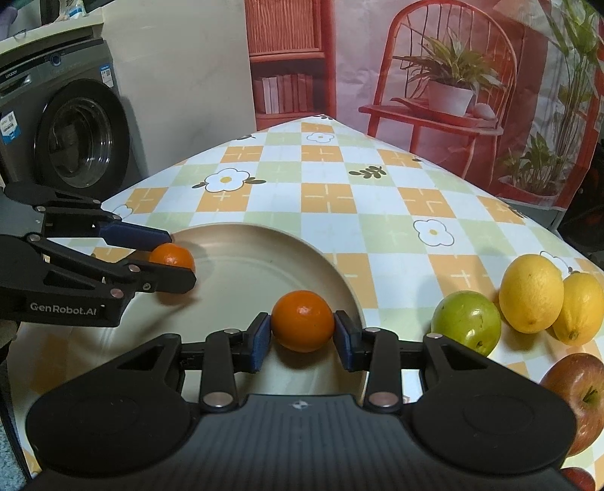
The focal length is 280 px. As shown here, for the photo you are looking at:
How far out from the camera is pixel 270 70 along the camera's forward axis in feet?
1.965

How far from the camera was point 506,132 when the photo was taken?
0.641 m

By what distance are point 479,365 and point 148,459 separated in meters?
0.084

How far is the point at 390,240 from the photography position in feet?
0.801

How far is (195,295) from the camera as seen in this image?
0.648ft

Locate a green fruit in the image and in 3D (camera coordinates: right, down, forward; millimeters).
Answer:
(466,322), at (95, 42, 138)

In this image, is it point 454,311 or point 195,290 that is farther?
point 195,290

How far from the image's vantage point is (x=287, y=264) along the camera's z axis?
20.6 centimetres

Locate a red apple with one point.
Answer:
[577,392]

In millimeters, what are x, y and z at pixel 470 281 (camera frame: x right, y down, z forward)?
(143, 28, 205)

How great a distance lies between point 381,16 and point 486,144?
48.5 centimetres

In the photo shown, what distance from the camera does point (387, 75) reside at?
0.595 m

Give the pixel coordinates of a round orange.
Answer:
(302, 321)

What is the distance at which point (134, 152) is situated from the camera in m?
1.077

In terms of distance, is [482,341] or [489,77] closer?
[482,341]

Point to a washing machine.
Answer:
(71, 124)

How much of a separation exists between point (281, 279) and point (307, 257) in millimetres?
26

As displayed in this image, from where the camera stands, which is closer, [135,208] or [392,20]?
[135,208]

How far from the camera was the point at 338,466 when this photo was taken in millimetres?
38

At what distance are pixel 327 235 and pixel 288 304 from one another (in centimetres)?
12.4

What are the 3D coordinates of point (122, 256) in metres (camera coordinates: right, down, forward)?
(-0.174, 0.008, 0.238)
